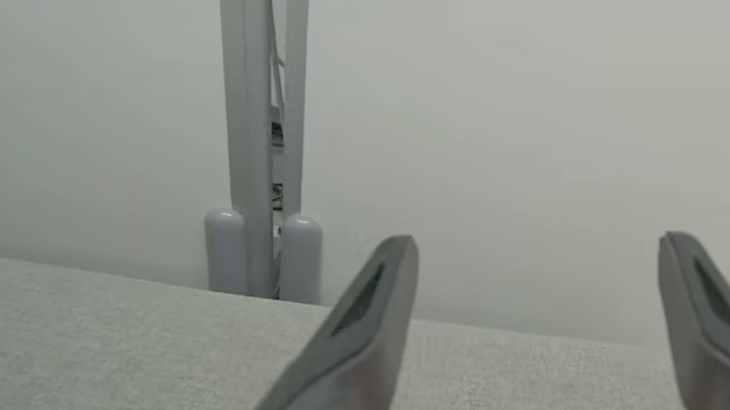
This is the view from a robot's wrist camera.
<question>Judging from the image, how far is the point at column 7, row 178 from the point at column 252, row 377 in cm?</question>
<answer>48 cm</answer>
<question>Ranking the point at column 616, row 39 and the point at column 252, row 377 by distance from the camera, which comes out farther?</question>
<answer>the point at column 616, row 39</answer>
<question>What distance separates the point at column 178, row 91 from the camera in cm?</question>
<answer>61 cm</answer>
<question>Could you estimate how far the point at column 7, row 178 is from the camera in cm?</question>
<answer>70 cm</answer>
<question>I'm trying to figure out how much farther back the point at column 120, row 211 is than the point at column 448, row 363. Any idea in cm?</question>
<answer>35 cm</answer>
